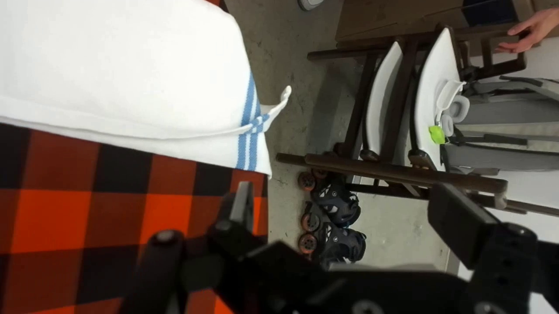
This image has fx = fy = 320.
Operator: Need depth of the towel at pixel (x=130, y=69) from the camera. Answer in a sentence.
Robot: Its depth is about 24 centimetres.
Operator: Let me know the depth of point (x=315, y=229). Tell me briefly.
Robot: Estimated at 151 centimetres.
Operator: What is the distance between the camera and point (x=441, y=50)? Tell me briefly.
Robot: Looks like 105 centimetres.
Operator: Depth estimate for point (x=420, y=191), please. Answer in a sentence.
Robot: It's roughly 116 centimetres from the lens.
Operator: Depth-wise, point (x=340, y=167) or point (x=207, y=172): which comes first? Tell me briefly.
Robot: Going with point (x=207, y=172).
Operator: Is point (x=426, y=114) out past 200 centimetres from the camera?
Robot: nope
